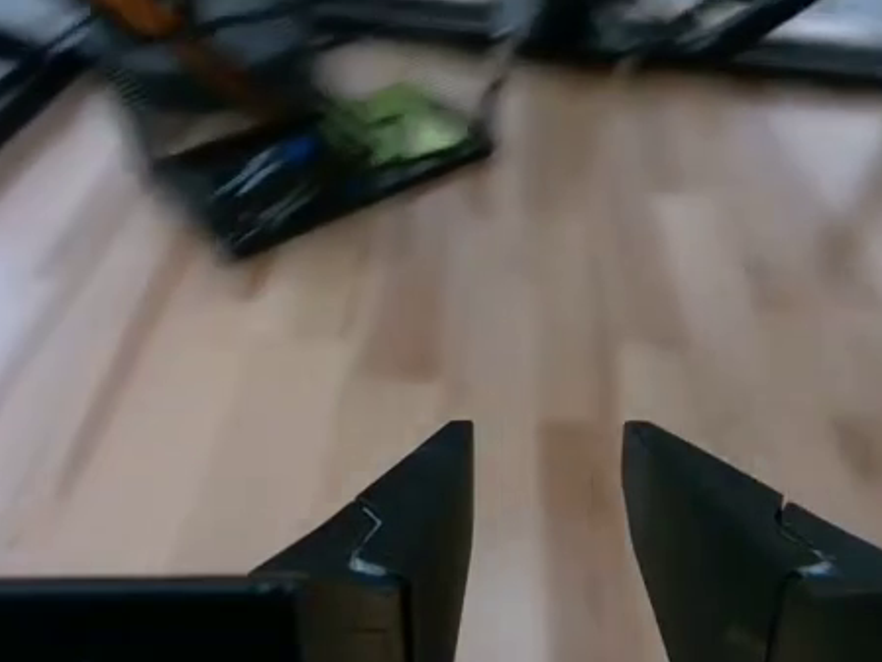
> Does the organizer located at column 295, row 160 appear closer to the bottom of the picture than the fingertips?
Nope.
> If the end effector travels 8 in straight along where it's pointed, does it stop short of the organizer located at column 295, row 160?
yep
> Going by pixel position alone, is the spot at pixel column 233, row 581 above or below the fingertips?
The spot at pixel column 233, row 581 appears below the fingertips in the frame.
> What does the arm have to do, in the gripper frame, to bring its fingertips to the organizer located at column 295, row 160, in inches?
Move 5.1 in left, 1.2 in up and 11.0 in forward.
